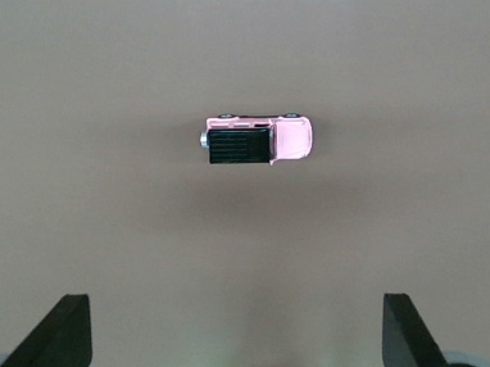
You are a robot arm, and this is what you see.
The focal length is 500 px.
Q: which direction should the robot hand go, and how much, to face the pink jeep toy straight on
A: Lining up the fingers on the pink jeep toy means moving them 3.0 cm to the left and 0.3 cm up.
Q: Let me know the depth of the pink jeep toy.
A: The camera sees the pink jeep toy at a depth of 57.2 cm.
